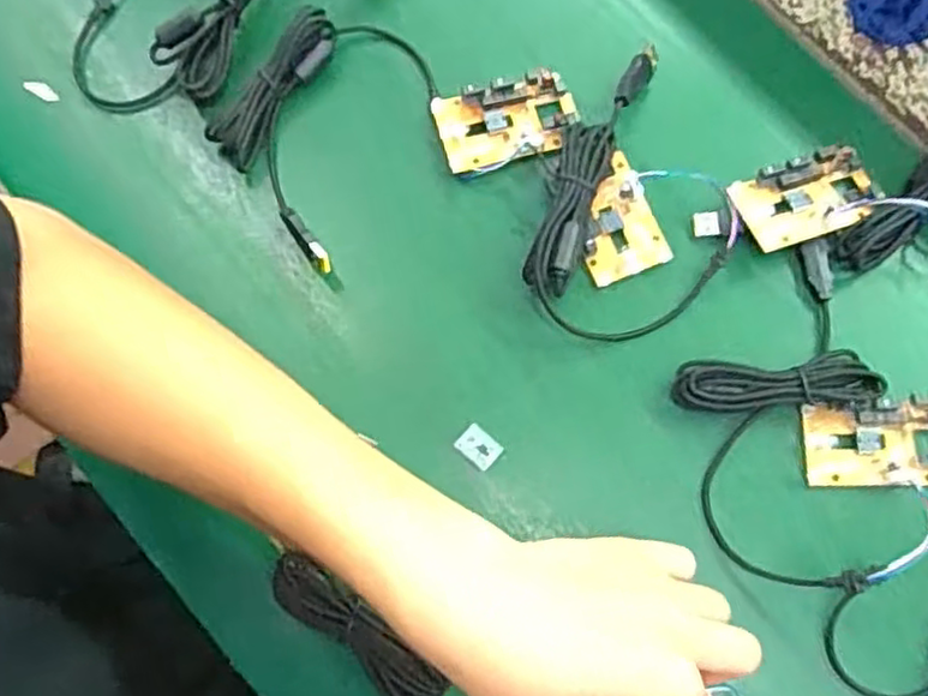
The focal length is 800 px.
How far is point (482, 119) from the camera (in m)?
0.435
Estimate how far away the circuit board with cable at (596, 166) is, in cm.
42.8
